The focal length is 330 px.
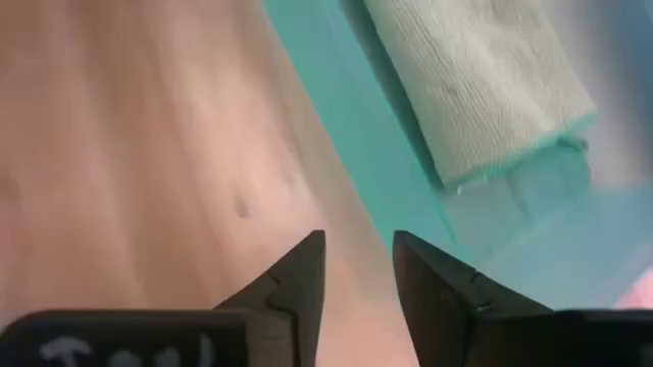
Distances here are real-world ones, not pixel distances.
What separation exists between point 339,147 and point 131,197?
100 millimetres

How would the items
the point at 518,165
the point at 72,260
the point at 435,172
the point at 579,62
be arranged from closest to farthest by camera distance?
the point at 72,260
the point at 435,172
the point at 518,165
the point at 579,62

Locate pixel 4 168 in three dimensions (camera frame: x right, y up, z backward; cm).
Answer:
(-12.8, 0.7, -13.0)

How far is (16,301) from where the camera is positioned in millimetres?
124

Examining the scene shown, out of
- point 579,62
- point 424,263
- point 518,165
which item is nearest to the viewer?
point 424,263

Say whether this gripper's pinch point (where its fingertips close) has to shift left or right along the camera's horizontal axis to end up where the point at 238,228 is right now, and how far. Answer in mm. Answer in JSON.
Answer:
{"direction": "left", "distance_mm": 52}

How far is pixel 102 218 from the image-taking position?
0.450 ft

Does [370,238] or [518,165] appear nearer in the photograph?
[370,238]

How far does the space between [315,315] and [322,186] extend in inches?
3.82

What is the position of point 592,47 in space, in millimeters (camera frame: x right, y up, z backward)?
(203, 106, -251)

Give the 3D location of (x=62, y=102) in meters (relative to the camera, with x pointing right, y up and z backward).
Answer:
(-0.113, 0.035, -0.139)

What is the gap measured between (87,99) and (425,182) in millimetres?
169

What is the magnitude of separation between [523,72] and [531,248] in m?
0.11

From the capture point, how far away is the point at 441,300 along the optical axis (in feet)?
0.23

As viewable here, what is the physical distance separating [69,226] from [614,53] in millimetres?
373

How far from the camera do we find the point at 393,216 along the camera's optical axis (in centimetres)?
17.8

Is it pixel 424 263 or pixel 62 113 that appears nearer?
pixel 424 263

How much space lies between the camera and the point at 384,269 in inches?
6.75

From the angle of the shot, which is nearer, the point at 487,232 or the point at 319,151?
the point at 319,151

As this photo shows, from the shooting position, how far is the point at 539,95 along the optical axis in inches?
6.59

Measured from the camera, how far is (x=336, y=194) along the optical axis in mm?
170

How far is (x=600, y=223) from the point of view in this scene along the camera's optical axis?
224 mm

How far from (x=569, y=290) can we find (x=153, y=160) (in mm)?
250

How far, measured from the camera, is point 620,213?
232mm

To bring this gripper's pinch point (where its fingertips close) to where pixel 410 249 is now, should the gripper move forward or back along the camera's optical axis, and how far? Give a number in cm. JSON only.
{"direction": "back", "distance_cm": 2.1}

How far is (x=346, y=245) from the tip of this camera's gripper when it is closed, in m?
0.06

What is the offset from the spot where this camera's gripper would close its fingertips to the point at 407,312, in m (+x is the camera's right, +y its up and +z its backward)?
(0.011, -0.016, 0.019)
